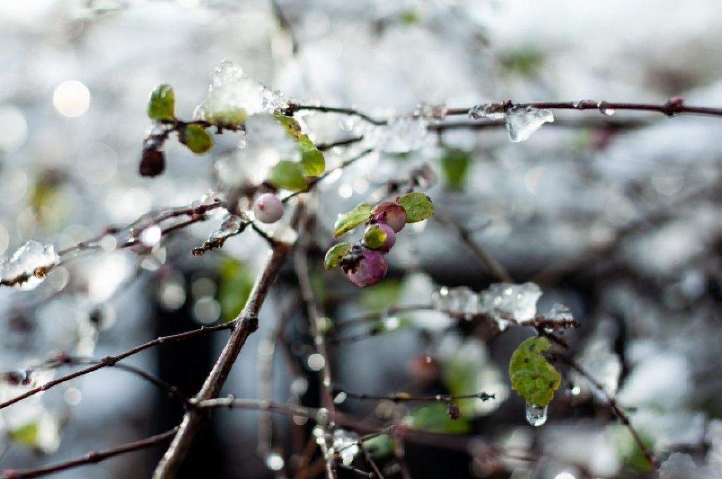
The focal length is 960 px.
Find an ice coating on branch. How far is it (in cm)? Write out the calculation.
Pixel: (491, 302)
Edge pixels: (431, 298), (535, 303)
Size in the image = √((535 − 431)² + (303 − 298)²) = 104 px
Physical size ≈ 3.3 cm
Distance = focal length × physical size ÷ size in the image = 960 × 3.3 ÷ 104 = 30.5 cm
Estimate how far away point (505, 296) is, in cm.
30.5
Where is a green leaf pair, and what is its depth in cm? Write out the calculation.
Pixel: (533, 371)
Edge pixels: (527, 339), (539, 405)
Size in the image = √((539 − 527)² + (405 − 339)²) = 67 px
Physical size ≈ 1.9 cm
Distance = focal length × physical size ÷ size in the image = 960 × 1.9 ÷ 67 = 27.2 cm
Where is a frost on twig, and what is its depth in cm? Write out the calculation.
Pixel: (514, 118)
Edge pixels: (468, 110), (552, 121)
Size in the image = √((552 − 468)² + (121 − 110)²) = 85 px
Physical size ≈ 2.3 cm
Distance = focal length × physical size ÷ size in the image = 960 × 2.3 ÷ 85 = 26.0 cm
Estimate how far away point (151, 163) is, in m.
0.243
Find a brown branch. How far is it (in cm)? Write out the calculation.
Pixel: (613, 409)
Edge pixels: (562, 356), (656, 465)
Size in the image = √((656 − 562)² + (465 − 356)²) = 144 px
Physical size ≈ 4.5 cm
Distance = focal length × physical size ÷ size in the image = 960 × 4.5 ÷ 144 = 30.0 cm
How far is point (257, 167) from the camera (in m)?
0.225
